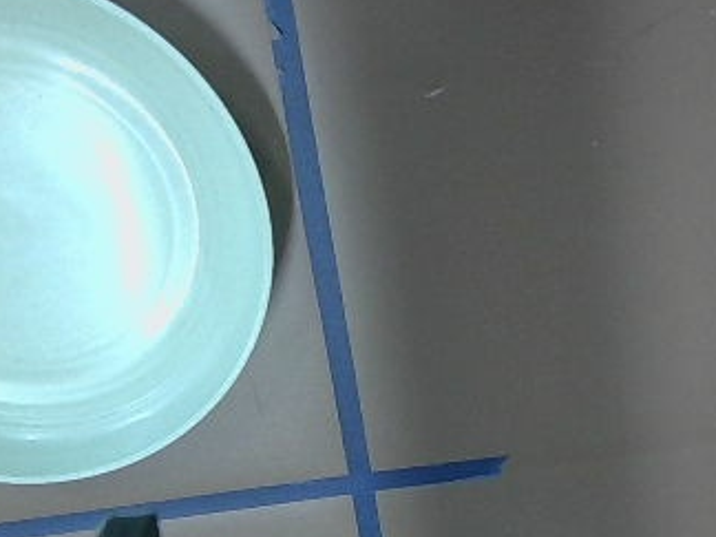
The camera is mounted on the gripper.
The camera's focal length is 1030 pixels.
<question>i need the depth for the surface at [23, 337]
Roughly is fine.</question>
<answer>0.41 metres</answer>
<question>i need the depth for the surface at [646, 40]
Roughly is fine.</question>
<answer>0.37 metres</answer>
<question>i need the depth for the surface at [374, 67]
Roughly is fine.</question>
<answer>0.37 metres</answer>
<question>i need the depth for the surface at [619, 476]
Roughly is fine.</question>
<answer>0.44 metres</answer>
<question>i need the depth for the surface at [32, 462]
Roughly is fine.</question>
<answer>0.41 metres</answer>
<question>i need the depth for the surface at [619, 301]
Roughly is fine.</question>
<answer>0.41 metres</answer>
